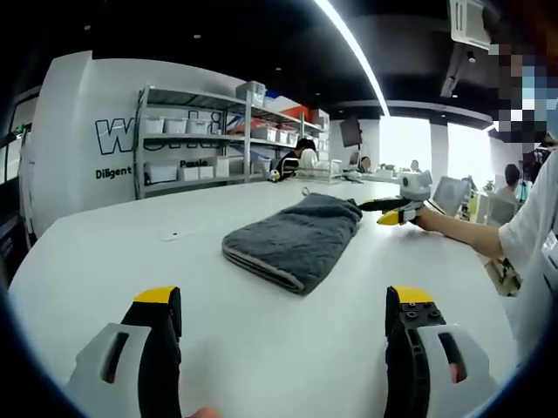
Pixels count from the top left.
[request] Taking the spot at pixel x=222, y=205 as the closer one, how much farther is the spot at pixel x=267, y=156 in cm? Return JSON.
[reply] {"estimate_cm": 314.8}
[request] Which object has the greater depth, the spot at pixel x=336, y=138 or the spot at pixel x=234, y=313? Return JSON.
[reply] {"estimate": "spot at pixel x=336, y=138"}
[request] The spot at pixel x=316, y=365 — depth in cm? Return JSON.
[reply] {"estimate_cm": 10.1}
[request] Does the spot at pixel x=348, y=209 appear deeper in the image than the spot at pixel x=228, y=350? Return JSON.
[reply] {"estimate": true}
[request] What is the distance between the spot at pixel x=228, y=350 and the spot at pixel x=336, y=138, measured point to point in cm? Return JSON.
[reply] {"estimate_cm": 645.9}
